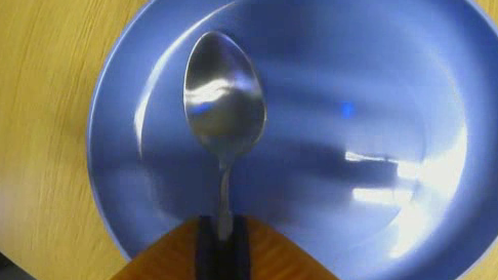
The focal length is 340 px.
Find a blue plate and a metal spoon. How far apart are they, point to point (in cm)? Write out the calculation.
Blue plate: pixel (379, 173), depth: about 14.0 cm
Metal spoon: pixel (224, 107), depth: about 15.5 cm
Gap in the image plane: about 8.0 cm
Depth gap = 15.5 - 14.0 = 1.5 cm
Distance = sqrt(gap in the image plane^2 + depth gap^2) = sqrt(8.0^2 + 1.5^2) = 8.1 cm
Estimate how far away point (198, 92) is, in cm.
15.7
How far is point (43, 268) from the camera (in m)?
0.205
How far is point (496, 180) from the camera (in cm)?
11.0
